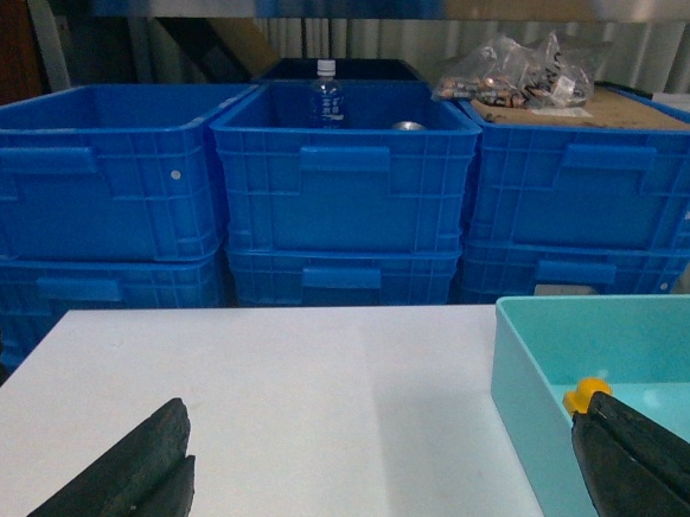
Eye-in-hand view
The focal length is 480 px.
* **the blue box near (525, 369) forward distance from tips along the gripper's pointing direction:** 20.9 centimeters
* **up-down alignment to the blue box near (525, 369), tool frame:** down by 16.1 centimeters
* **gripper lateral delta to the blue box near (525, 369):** right by 12.8 centimeters
